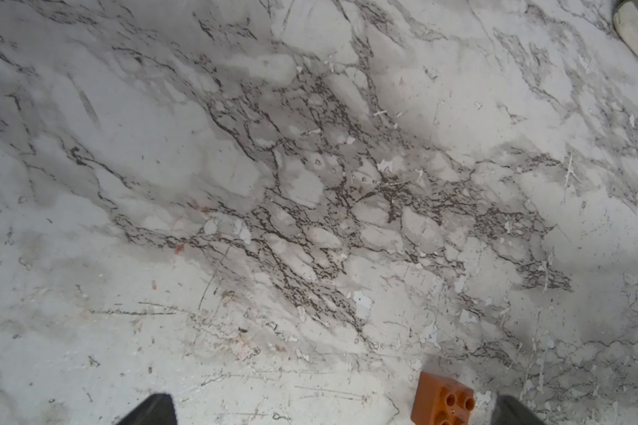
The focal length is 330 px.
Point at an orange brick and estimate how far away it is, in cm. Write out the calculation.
Position in the image: (445, 402)
Edge pixels: (414, 400), (469, 413)
Span in pixels = sqrt((469 - 414)^2 + (413 - 400)^2) = 57 px
Actual span: about 3.6 cm
Depth = focal length * actual span / span in pixels = 330 * 3.6 / 57 = 20.8 cm
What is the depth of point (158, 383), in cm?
17.1
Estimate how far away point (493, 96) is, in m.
0.263
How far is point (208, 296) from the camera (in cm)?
18.1
